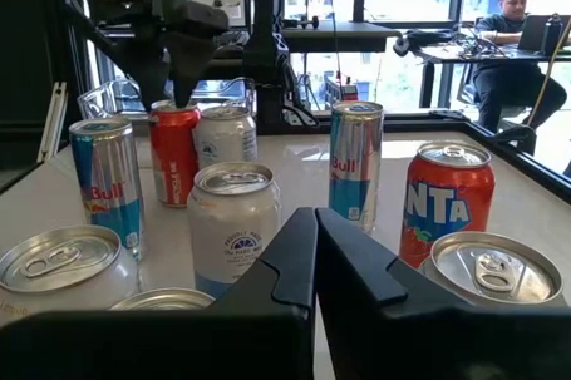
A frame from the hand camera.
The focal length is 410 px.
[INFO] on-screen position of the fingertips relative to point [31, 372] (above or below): Above.
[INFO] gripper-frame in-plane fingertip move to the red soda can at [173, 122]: Left by 12.7 centimeters / down by 6.8 centimeters.
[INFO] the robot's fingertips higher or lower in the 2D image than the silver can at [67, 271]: Higher.
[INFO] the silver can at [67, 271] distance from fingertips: 13.6 centimeters.
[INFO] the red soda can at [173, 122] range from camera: 44.9 centimeters.
